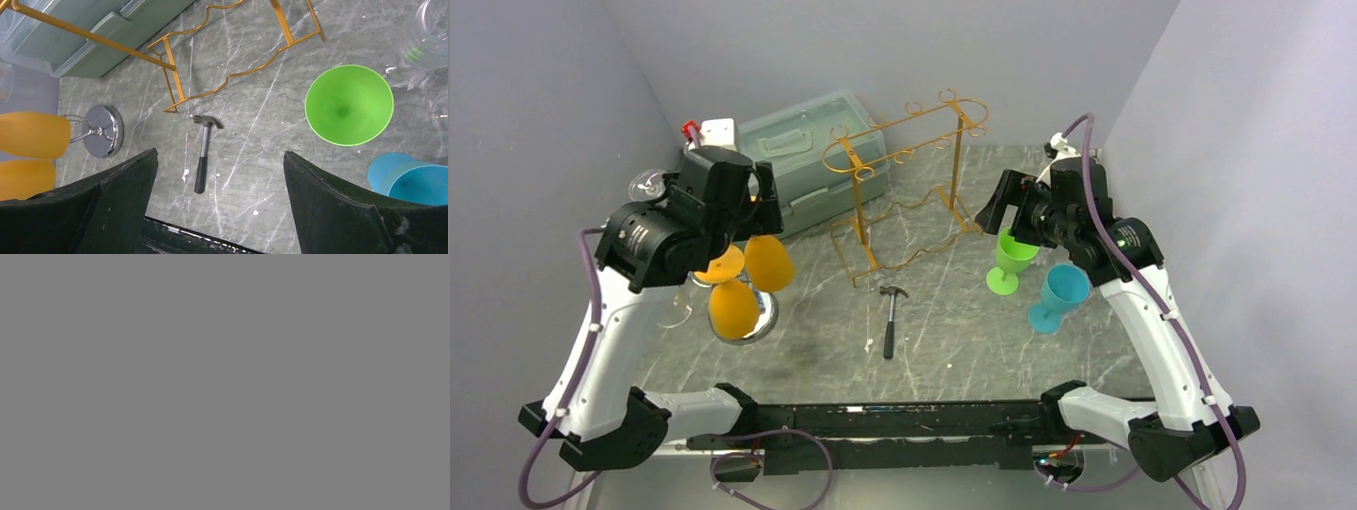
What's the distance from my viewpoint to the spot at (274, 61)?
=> 43.4 centimeters
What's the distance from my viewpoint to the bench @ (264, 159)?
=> 44.1 centimeters
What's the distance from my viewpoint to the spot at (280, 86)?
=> 43.0 centimeters
